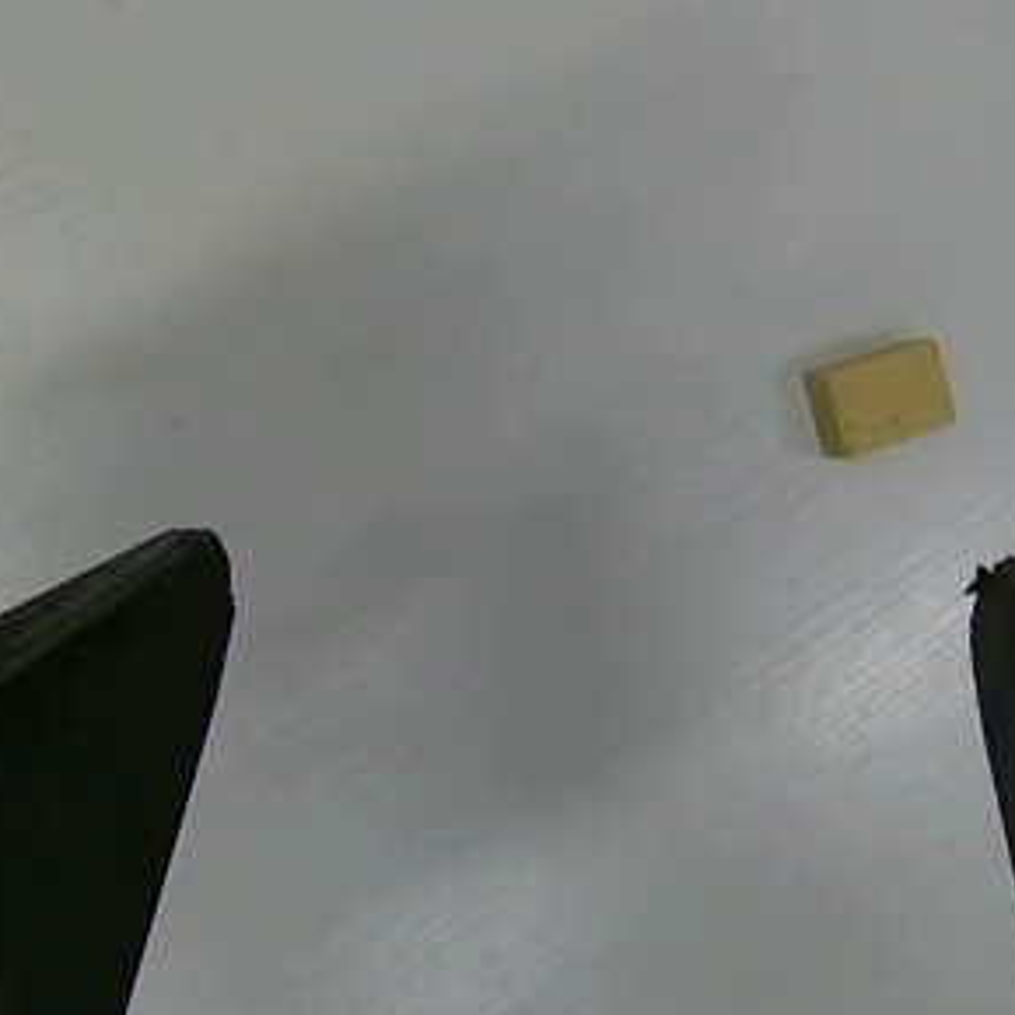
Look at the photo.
Q: Would a ruler show the tan cube at <876, 400> as wider than 9 mm?
A: yes
Q: How long does the tan cube at <876, 400> measure from end to end?
A: 36 mm
Q: Need depth of the tan cube at <876, 400> from the camera.
A: 332 mm
